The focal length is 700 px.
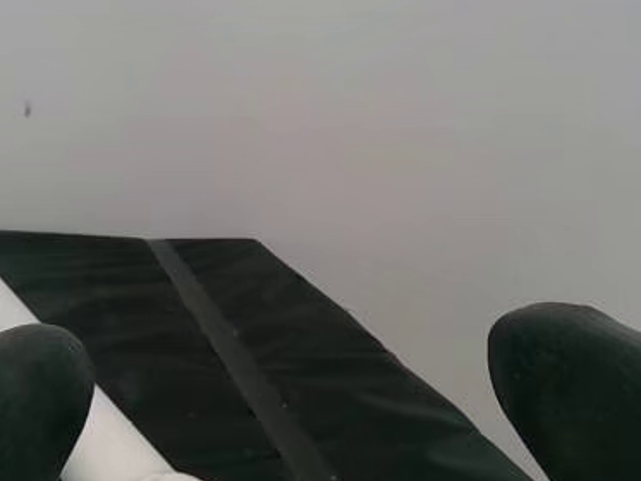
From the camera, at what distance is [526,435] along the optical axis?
0.10 meters

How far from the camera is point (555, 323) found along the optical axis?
0.298 feet

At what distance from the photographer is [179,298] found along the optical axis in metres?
0.51

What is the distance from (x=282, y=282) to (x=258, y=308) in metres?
0.07

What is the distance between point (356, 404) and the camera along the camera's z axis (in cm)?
37.5

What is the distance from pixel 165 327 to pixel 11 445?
1.285 feet

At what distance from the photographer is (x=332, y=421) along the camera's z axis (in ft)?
1.15

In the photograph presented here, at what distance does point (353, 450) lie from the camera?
0.32m

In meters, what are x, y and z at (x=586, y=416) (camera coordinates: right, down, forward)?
(0.030, 0.020, 0.082)

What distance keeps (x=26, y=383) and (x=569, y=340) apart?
64 mm

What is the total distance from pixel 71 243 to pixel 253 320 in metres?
0.20

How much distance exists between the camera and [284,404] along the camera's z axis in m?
0.36

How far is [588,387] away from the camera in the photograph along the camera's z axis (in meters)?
0.08

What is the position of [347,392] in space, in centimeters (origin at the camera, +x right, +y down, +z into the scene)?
(1.5, 8.5, 38.9)

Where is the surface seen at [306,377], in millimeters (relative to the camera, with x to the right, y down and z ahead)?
(-8, 80, 403)

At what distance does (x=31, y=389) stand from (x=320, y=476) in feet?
0.79

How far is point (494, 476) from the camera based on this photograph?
0.32m
